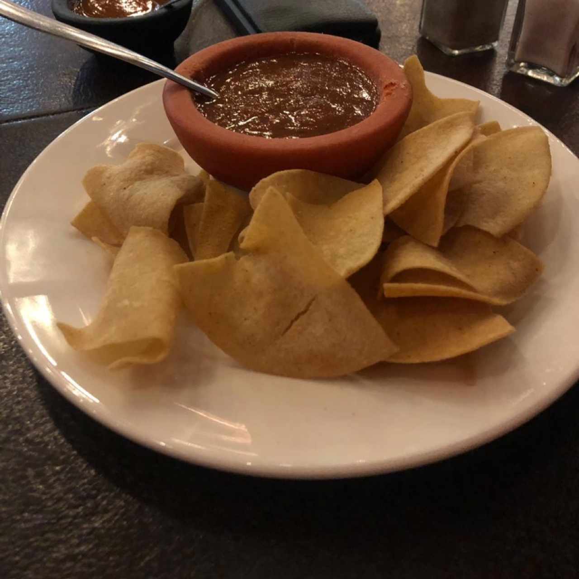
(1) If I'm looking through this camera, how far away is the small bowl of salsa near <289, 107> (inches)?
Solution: 16.9 in
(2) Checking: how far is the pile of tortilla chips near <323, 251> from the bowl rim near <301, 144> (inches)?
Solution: 2.2 in
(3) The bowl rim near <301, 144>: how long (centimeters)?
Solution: 11.2 cm
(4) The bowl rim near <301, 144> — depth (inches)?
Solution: 15.8 in
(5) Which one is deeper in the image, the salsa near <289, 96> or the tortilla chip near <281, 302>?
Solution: the salsa
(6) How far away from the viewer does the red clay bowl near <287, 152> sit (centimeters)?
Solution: 40.0 cm
